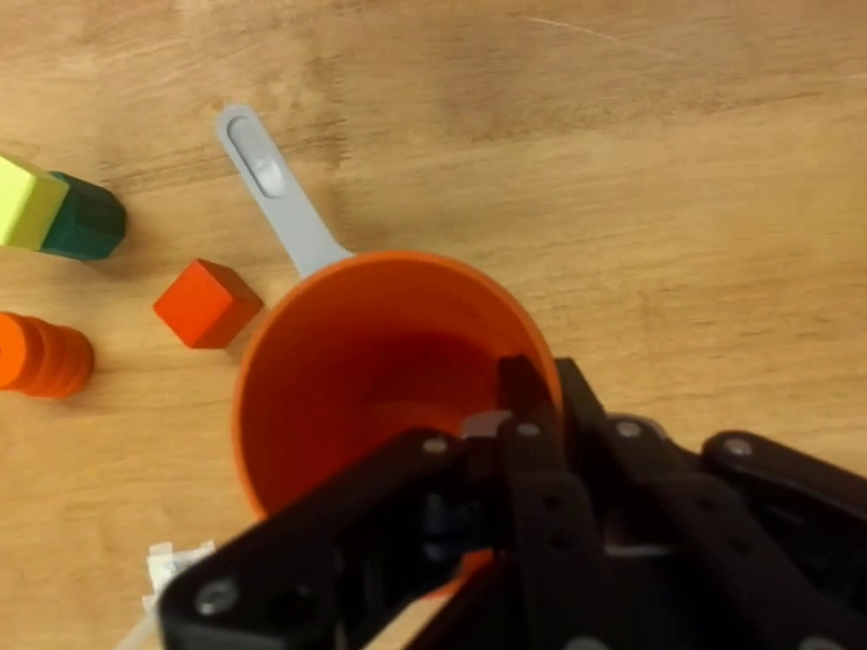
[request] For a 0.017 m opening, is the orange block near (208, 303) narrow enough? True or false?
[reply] false
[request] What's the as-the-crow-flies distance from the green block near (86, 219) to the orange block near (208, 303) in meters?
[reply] 0.078 m
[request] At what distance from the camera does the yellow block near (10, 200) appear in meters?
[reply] 0.282 m
